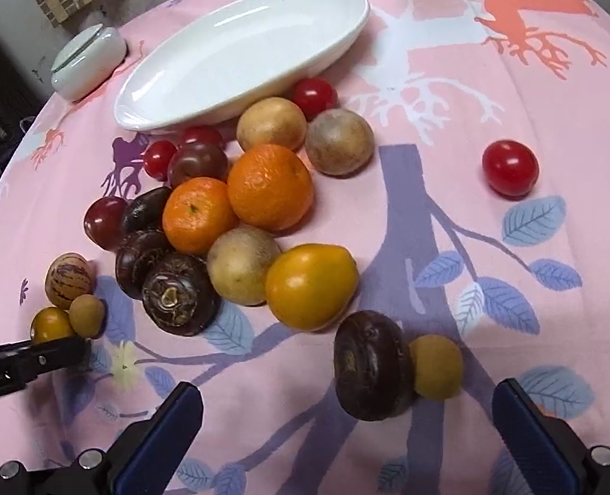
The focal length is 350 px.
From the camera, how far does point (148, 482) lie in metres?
0.068

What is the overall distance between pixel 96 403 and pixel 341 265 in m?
0.185

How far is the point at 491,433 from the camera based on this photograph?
11.7 centimetres

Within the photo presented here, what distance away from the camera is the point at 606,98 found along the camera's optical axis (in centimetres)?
16.6

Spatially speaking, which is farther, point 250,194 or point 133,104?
point 133,104

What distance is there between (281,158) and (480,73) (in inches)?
6.53

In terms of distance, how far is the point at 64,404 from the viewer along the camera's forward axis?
192 mm

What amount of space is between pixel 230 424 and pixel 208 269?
0.259ft

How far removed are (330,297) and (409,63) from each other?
7.97 inches

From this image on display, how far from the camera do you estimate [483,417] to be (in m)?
0.121

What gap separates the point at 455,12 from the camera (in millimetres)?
258

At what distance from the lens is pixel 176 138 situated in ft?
0.851

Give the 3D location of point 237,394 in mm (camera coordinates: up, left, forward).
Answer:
(-72, 35, 161)

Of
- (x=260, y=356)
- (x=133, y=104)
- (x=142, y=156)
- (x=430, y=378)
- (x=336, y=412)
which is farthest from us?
(x=133, y=104)

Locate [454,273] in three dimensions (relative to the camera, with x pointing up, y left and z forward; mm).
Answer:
(-11, -72, 157)

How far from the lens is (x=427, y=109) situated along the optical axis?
0.210 m

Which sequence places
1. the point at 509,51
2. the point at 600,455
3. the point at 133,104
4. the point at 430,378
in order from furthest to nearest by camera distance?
1. the point at 133,104
2. the point at 509,51
3. the point at 430,378
4. the point at 600,455

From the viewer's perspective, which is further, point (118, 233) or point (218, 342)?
point (118, 233)

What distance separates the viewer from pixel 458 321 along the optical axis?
0.146 meters

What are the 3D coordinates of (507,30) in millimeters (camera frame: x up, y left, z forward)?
(199, -167, 225)

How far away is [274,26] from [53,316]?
343 millimetres

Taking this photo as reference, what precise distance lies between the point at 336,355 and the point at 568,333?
0.359 ft

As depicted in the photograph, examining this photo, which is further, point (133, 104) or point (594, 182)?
point (133, 104)
